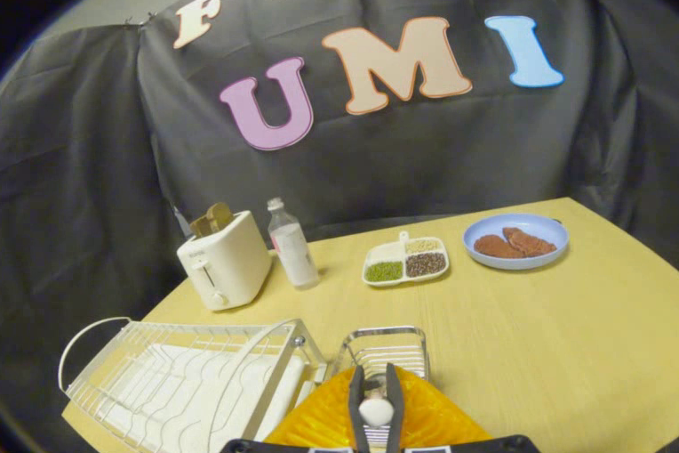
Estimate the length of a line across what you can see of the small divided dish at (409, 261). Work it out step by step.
Actual size ≈ 16.6 cm
Opposite edges: (363, 264), (446, 250)
Apparent size = √((446 - 363)² + (264 - 250)²) = 84 px
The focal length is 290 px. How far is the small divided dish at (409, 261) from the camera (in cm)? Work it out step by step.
Depth = focal length × actual size / apparent size = 290 × 16.6 / 84 = 57.3 cm
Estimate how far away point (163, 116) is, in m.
0.77
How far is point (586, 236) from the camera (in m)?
0.49
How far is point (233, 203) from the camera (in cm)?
93.2
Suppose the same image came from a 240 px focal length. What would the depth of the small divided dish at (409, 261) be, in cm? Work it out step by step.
Depth = focal length × actual size / apparent size = 240 × 16.6 / 84 = 47.4 cm
